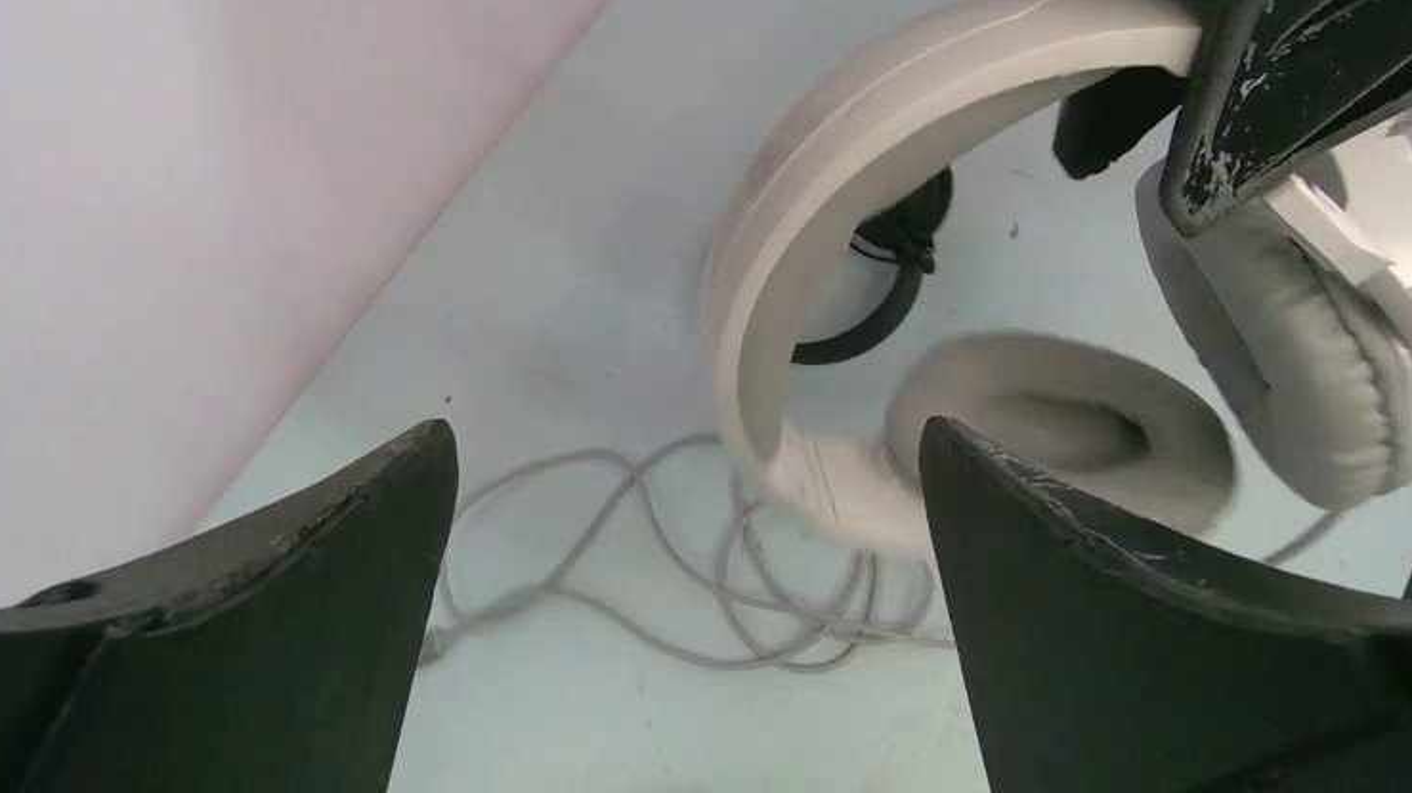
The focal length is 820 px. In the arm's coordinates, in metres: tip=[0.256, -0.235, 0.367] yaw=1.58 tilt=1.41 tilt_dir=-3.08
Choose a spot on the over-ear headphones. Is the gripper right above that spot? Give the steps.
Over-ear headphones: pixel (1325, 295)
Where the gripper would land: (919, 673)
Error right in the picture ~ 0.130 m
Error up in the picture ~ 0.040 m
Picture right, in the arm's axes = (cos(yaw), sin(yaw)) = (cos(1.58), sin(1.58)) = (-0.009, 1.000)
Picture up, in the arm's axes = (-sin(yaw), cos(yaw)) = (-1.000, -0.009)
Move = error right * picture right + error up * picture up = 0.130 * (-0.009, 1.000) + 0.040 * (-1.000, -0.009) = (-0.041, 0.130) m
New position = tip + move = (0.256, -0.235) + (-0.041, 0.130) = (0.215, -0.105) m
Length of the move = sqrt((-0.041)**2 + 0.130**2) = 0.136 m
Lined up (within 0.02 m)? 0.136 >= 0.02, so no
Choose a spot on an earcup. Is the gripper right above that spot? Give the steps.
Earcup: pixel (1290, 339)
Where the gripper would land: (919, 673)
Error right in the picture ~ 0.123 m
Error up in the picture ~ 0.035 m
Picture right, in the arm's axes = (cos(yaw), sin(yaw)) = (cos(1.58), sin(1.58)) = (-0.009, 1.000)
Picture up, in the arm's axes = (-sin(yaw), cos(yaw)) = (-1.000, -0.009)
Move = error right * picture right + error up * picture up = 0.123 * (-0.009, 1.000) + 0.035 * (-1.000, -0.009) = (-0.036, 0.123) m
New position = tip + move = (0.256, -0.235) + (-0.036, 0.123) = (0.220, -0.112) m
Length of the move = sqrt((-0.036)**2 + 0.123**2) = 0.128 m
Lined up (within 0.02 m)? 0.128 >= 0.02, so no
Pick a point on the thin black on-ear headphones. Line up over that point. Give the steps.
Thin black on-ear headphones: pixel (891, 239)
Where the gripper would land: (919, 673)
Error right in the picture ~ 0.020 m (measured in the arm's xy plane; from this camera angle, the point appears left of the landing spot)
Error up in the picture ~ 0.258 m
Picture right, in the arm's axes = (cos(yaw), sin(yaw)) = (cos(1.58), sin(1.58)) = (-0.009, 1.000)
Picture up, in the arm's axes = (-sin(yaw), cos(yaw)) = (-1.000, -0.009)
Move = error right * picture right + error up * picture up = 0.020 * (-0.009, 1.000) + 0.258 * (-1.000, -0.009) = (-0.258, 0.018) m
New position = tip + move = (0.256, -0.235) + (-0.258, 0.018) = (-0.002, -0.217) m
Length of the move = sqrt((-0.258)**2 + 0.018**2) = 0.259 m
Lined up to begin with (within 0.02 m)? 0.259 >= 0.02, so no
